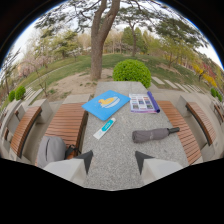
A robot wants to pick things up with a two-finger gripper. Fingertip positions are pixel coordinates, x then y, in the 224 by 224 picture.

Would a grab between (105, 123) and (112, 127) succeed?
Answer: Yes

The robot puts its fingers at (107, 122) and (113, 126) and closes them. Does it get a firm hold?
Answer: Yes

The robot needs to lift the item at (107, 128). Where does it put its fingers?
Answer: [[107, 121], [115, 126]]

